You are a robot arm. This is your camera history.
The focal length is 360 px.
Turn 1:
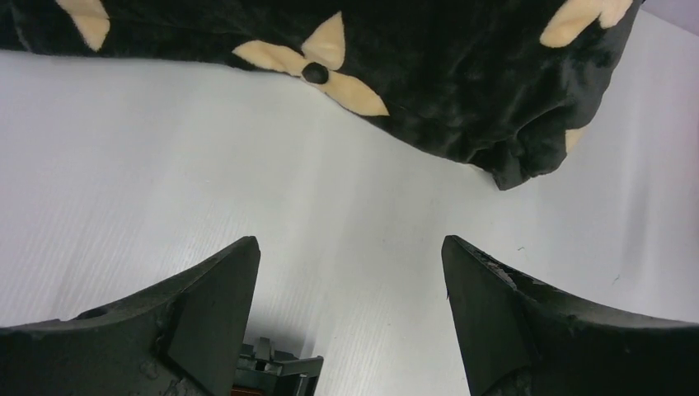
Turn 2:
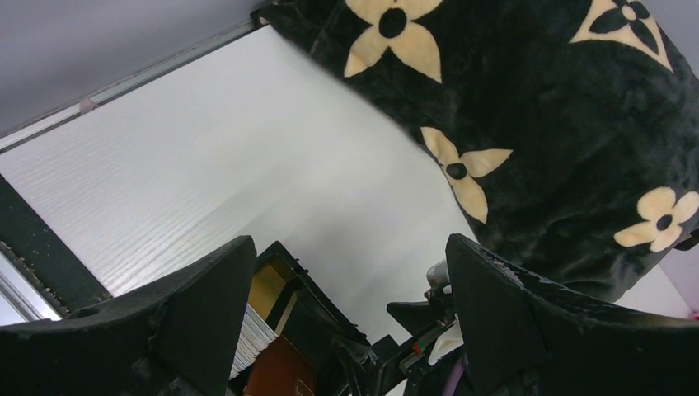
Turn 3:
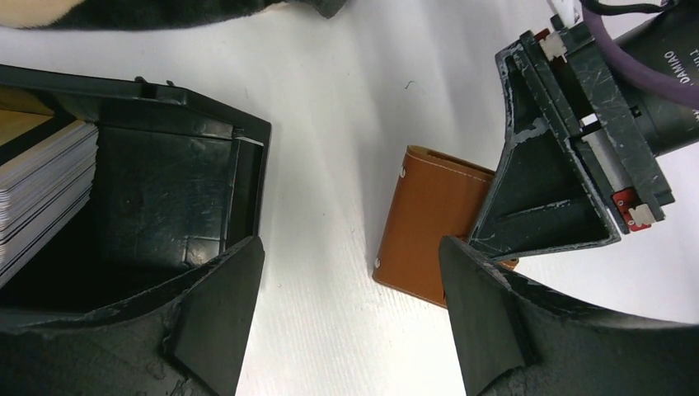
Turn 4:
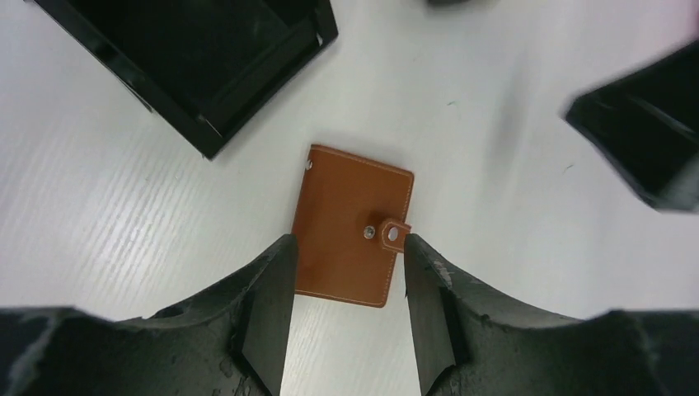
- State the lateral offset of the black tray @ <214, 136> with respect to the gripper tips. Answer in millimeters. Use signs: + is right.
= -77
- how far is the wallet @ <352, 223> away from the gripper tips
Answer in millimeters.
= 106
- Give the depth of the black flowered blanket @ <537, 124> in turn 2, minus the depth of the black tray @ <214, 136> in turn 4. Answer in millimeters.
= 204
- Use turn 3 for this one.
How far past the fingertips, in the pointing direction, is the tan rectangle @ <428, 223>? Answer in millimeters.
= 47
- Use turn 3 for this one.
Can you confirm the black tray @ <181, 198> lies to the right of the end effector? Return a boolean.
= False
